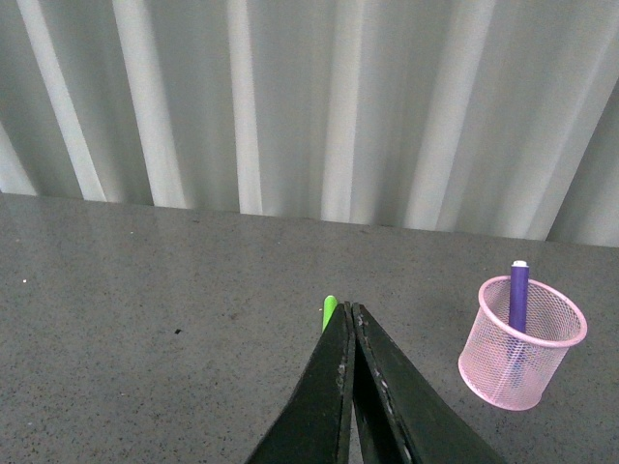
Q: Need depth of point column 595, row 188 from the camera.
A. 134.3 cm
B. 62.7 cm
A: B
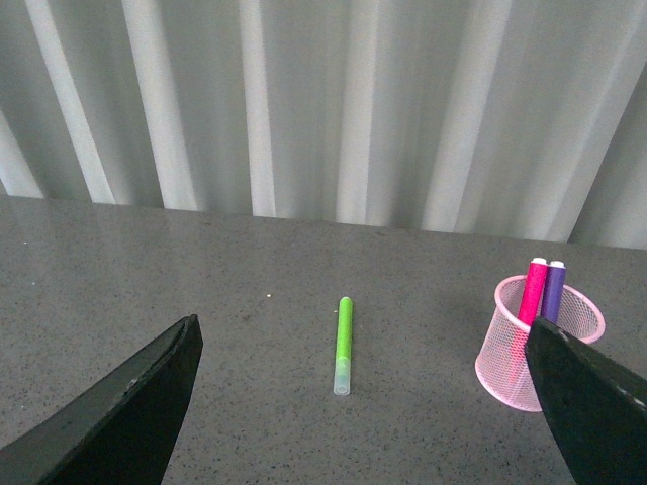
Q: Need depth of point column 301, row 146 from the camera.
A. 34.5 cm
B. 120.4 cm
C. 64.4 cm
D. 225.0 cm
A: C
